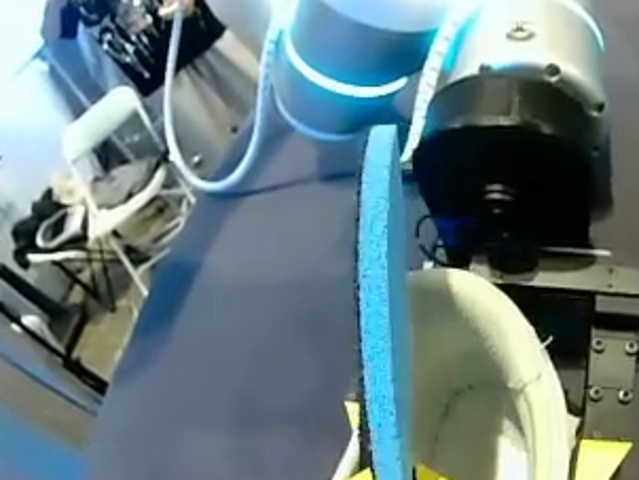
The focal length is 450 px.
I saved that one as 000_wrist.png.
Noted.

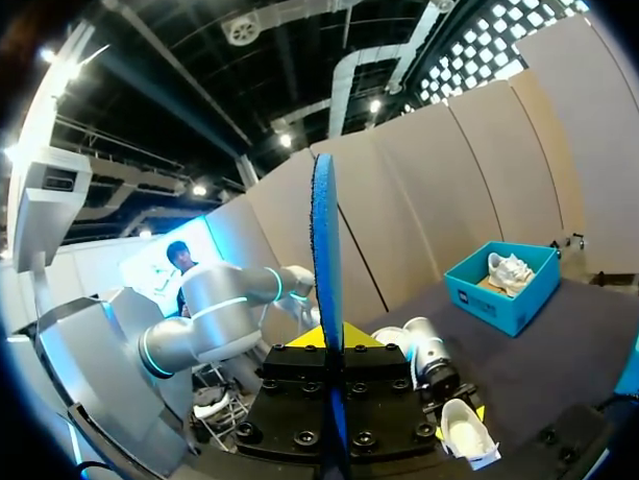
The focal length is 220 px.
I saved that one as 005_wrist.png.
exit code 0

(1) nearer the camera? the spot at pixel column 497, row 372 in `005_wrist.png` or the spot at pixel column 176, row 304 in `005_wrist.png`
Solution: the spot at pixel column 497, row 372 in `005_wrist.png`
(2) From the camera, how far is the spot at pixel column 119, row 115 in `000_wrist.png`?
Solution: 1793 mm
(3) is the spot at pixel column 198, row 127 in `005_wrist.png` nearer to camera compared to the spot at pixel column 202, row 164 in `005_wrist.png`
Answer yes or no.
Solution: yes
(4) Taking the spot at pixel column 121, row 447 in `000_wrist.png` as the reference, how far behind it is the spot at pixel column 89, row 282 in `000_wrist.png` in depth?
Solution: 1970 mm
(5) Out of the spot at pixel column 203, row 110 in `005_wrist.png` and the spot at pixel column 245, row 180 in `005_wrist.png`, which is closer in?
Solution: the spot at pixel column 203, row 110 in `005_wrist.png`
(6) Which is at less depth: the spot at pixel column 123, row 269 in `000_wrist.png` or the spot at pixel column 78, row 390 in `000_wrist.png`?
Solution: the spot at pixel column 78, row 390 in `000_wrist.png`
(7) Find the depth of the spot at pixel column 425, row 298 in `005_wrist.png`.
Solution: 922 mm
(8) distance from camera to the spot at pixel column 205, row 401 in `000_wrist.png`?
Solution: 300 mm
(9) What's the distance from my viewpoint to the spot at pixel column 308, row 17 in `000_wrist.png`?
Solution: 278 mm
